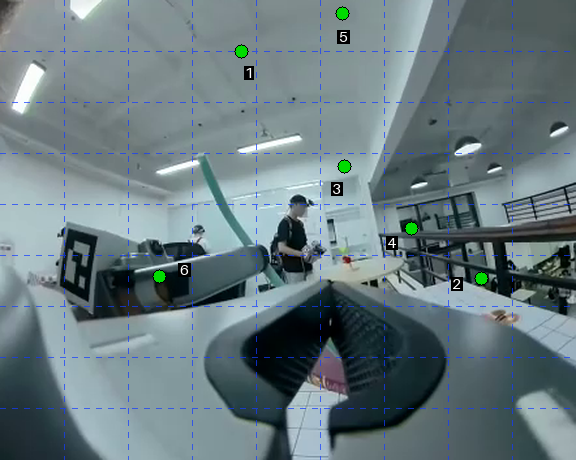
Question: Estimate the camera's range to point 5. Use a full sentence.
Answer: The depth at point 5 is 145 cm.

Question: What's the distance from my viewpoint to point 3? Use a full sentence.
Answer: Point 3 appears at a camera distance of 402 cm.

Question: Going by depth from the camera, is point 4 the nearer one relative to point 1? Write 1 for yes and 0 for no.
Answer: 0

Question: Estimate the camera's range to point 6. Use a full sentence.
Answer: Looking through the camera, point 6 is about 12 cm away.

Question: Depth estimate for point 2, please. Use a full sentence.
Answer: Point 2 has a depth from the camera of 373 cm.

